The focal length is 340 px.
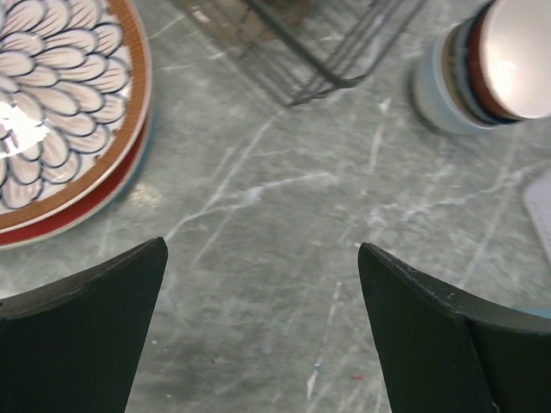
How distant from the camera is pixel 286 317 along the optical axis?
30.9cm

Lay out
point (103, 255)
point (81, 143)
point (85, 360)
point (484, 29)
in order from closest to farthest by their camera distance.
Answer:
1. point (85, 360)
2. point (81, 143)
3. point (103, 255)
4. point (484, 29)

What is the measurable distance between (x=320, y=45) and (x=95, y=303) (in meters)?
0.345

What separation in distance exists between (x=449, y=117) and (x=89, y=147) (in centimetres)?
33.0

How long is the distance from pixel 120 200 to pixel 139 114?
3.11 inches

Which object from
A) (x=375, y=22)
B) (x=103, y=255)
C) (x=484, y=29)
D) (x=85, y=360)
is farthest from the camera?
(x=375, y=22)

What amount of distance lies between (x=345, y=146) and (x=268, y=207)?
4.35 inches

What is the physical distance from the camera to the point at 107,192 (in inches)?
9.02

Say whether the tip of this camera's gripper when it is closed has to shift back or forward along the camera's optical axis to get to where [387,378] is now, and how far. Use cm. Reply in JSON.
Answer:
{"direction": "back", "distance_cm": 3.8}

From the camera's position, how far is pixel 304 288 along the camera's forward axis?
0.319m

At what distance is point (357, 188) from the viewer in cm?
35.4

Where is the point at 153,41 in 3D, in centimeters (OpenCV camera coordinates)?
(-10.5, -14.5, 29.1)

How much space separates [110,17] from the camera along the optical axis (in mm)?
222

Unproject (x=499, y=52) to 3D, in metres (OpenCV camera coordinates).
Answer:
(0.208, -0.145, 0.308)

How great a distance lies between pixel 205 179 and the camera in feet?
0.969

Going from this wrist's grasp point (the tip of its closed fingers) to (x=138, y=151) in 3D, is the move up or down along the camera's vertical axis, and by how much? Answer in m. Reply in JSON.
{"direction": "up", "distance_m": 0.058}

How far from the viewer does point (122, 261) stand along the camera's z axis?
0.112m

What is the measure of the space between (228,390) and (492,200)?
15.29 inches

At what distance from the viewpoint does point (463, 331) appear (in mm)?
66

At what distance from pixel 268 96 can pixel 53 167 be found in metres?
0.195

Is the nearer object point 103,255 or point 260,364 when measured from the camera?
point 103,255

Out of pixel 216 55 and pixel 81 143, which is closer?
pixel 81 143

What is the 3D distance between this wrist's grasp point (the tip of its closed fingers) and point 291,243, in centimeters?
17.2

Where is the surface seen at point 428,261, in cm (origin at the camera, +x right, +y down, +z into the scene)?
(17.4, 6.0, 37.9)

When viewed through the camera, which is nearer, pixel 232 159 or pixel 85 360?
pixel 85 360

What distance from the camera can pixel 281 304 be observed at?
30.9 cm

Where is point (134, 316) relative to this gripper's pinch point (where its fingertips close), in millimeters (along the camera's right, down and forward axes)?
(-43, 20, -32)
